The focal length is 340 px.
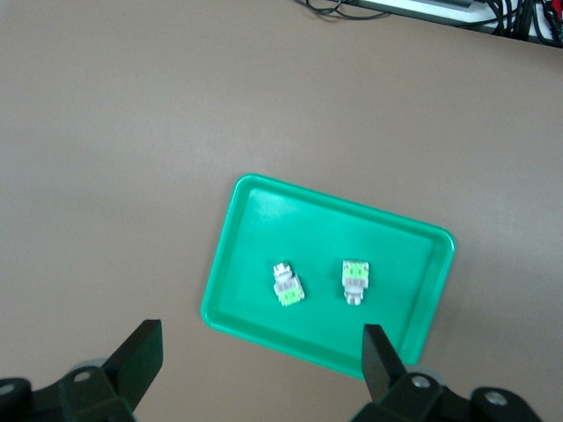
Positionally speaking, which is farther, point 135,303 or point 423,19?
point 135,303

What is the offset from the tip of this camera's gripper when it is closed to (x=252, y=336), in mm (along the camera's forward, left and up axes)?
(366, 39, -127)

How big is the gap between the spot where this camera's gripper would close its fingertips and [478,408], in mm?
95

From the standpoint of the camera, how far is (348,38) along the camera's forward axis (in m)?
0.510

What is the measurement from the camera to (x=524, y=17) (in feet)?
1.560

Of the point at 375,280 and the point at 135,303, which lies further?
the point at 135,303

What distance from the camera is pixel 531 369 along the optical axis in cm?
50.7

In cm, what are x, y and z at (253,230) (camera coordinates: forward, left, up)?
(54.1, 4.8, -2.5)

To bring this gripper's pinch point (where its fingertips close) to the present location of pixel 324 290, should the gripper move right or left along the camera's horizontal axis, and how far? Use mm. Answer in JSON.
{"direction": "right", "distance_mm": 73}

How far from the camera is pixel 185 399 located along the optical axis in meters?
0.570

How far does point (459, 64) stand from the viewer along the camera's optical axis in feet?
1.617

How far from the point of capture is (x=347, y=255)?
0.527 metres

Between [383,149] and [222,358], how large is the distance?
0.421 m

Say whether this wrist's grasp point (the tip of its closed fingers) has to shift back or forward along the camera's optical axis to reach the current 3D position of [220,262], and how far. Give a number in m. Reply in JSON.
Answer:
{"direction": "forward", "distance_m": 0.366}

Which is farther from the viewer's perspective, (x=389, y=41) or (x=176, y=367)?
(x=176, y=367)

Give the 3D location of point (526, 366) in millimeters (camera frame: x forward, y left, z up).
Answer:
(507, -363, -227)

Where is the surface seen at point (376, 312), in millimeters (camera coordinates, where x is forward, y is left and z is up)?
(527, -142, -152)

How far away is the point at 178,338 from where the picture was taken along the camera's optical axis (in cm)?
56.6

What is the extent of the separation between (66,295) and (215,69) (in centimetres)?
46.0

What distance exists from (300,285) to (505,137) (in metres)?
0.371

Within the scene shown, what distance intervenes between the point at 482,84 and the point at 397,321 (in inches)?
14.68

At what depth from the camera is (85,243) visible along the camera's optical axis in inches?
22.63

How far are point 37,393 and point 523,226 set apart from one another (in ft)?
1.908

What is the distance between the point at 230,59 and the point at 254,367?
1.620 feet

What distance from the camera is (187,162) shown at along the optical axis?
1.798 ft
